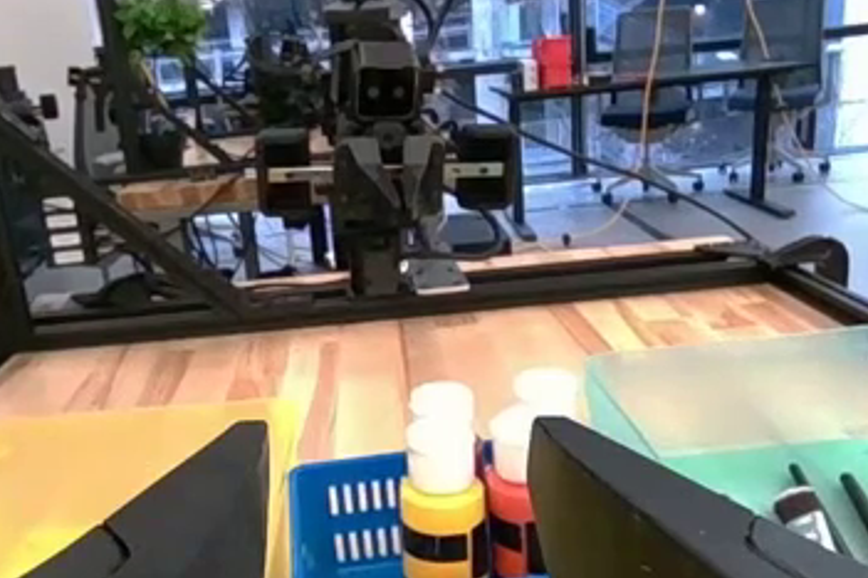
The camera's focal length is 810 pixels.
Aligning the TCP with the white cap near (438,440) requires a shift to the right.
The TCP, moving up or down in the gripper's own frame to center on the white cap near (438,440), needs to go 9.5 centimetres down.
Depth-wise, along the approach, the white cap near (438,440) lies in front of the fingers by 18.2 centimetres.
